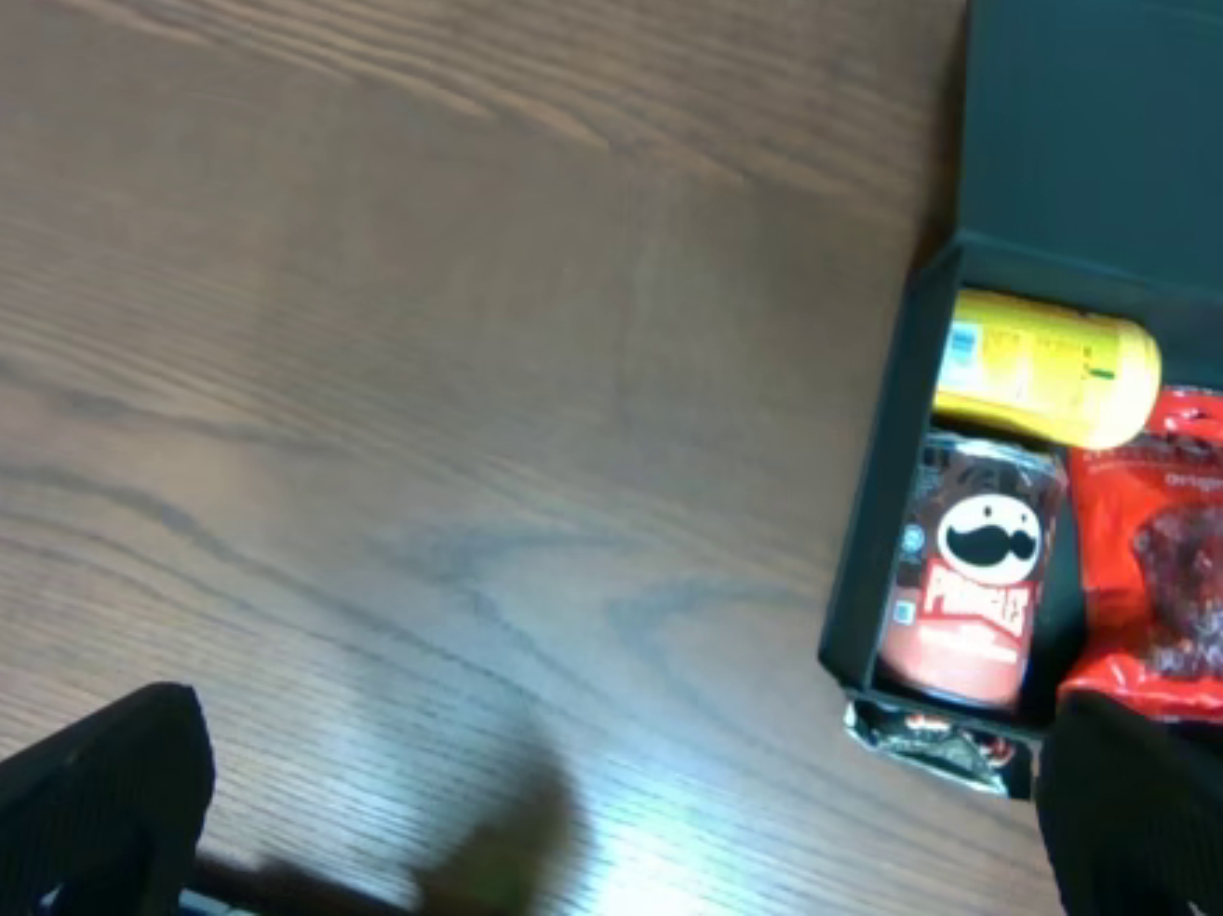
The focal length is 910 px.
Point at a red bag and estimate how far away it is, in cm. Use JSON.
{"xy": [1202, 498], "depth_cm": 37.3}
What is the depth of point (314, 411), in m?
0.448
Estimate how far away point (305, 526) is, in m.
0.443
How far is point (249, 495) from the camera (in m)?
0.446
